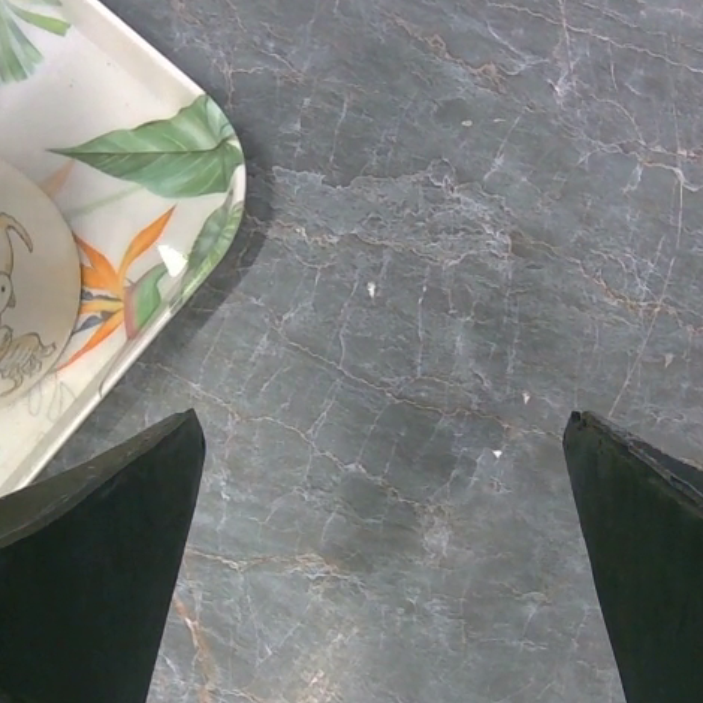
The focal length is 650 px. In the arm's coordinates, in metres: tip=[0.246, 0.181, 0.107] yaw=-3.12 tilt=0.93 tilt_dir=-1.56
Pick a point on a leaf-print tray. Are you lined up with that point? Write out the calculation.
Leaf-print tray: pixel (24, 62)
Spot straight below the gripper: (379, 407)
Gap right in the image: about -0.135 m
Gap up in the image: about 0.131 m
Image right, in the arm's axes = (cos(yaw), sin(yaw)) = (cos(-3.12), sin(-3.12)) = (-1.000, -0.022)
Image up, in the arm's axes = (-sin(yaw), cos(yaw)) = (0.022, -1.000)
Move = gap right * image right + gap up * image up = -0.135 * (-1.000, -0.022) + 0.131 * (0.022, -1.000) = (0.138, -0.128) m
Goal = tip + move = (0.246, 0.181) + (0.138, -0.128) = (0.384, 0.053) m
Distance to move = sqrt(0.138^2 + (-0.128)^2) = 0.188 m
Lined up (within 0.02 m)? 0.188 >= 0.02, so no
